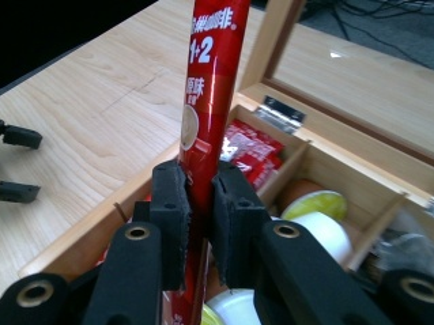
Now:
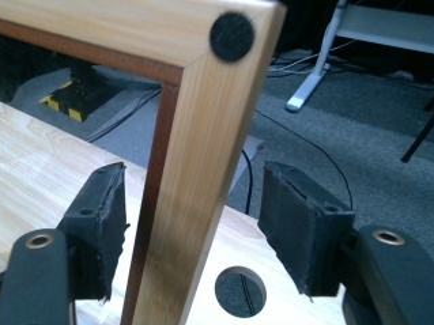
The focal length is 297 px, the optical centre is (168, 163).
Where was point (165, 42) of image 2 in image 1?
out of view
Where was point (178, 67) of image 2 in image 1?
out of view
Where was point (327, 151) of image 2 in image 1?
out of view
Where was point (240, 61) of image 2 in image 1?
out of view
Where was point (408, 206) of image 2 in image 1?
out of view
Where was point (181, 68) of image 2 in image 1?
out of view
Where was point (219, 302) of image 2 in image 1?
out of view
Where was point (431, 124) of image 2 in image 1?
out of view
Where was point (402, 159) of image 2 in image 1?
out of view
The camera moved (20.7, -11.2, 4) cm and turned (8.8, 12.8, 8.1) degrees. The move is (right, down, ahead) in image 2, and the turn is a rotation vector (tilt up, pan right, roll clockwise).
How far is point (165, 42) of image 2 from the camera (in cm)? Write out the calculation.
In image 1: out of view, so can't triangulate
Estimated depth ≈ 7.7 cm
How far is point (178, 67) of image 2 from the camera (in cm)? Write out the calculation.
In image 1: out of view, so can't triangulate
Estimated depth ≈ 7.7 cm
